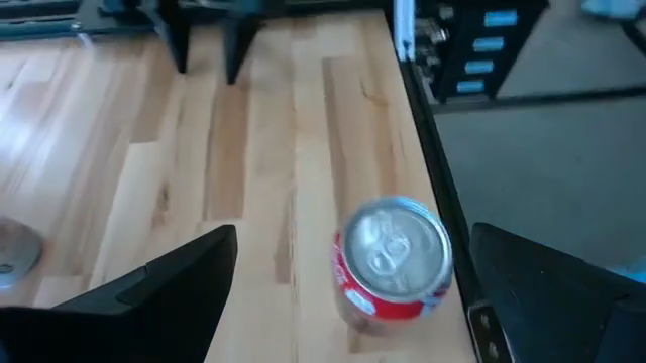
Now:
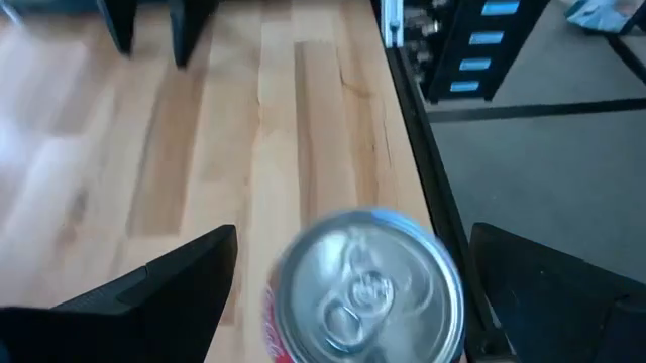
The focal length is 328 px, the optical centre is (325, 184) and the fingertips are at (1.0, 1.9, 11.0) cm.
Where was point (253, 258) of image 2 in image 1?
[301, 234]
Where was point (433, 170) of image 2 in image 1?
[440, 167]
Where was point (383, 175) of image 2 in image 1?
[399, 171]
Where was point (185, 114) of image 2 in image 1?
[237, 121]
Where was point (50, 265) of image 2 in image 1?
[149, 242]
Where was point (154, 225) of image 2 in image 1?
[223, 211]
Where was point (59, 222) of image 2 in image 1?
[151, 209]
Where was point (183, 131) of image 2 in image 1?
[237, 135]
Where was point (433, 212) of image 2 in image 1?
[439, 199]
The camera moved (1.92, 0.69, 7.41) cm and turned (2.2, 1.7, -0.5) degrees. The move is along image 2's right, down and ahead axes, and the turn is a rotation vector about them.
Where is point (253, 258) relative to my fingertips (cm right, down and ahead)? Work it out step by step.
In image 1: (301, 234)
Lens distortion: small
Without the rotation = (301, 234) rotated by (-2.2, -1.7, 0.5) degrees = (291, 247)
Shift in x = 291 - 253 = 38 px
Pixels from centre = 291 - 325 = -34 px
Depth = (focal length * move right - pixels from centre * move ahead) / shift = (328 * 1.92 - (-34) * 7.41) / 38 = (629.76 - (-251.94)) / 38 = 881.7 / 38 = 23.2 cm
Right of the camera = (x - centre x) * depth / focal length = (253 - 325) * 23.2 / 328 = -5.1 cm
Down from the camera = (y - centre y) * depth / focal length = (258 - 184) * 23.2 / 328 = 5.2 cm
Offset = (right, down, depth) - fingertips = (-5.1, 5.2, 23.2) - (1.0, 1.9, 11.0) = (-6.1, 3.3, 12.2) cm
Between the fingers? no
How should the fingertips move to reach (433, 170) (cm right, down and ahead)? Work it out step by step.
In image 1: (440, 167)
Lens distortion: small, but the shift is too small to rely on once the turn is undone
Depth ≈ 27.0 cm
Right of the camera = (x - centre x) * depth / focal length = (433 - 325) * 27.0 / 328 = 8.9 cm
Down from the camera = (y - centre y) * depth / focal length = (170 - 184) * 27.0 / 328 = -1.2 cm
Offset = (right, down, depth) - fingertips = (8.9, -1.2, 27.0) - (1.0, 1.9, 11.0) = (7.9, -3.1, 16.0) cm
Between the fingers? no
